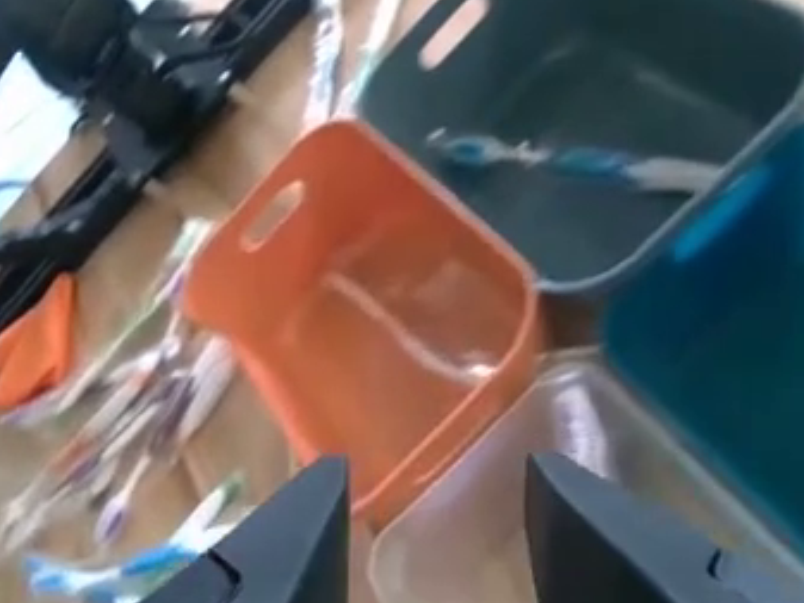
(1) If this photo were printed as a transparency, would the teal plastic bin near (733, 332) appear on the right or left when viewed face-down?
(A) right
(B) left
Solution: B
(2) Suppose the arm on whichever side of the frame is closer handles the teal plastic bin near (733, 332). Is that the right-side arm?
(A) yes
(B) no
Solution: A
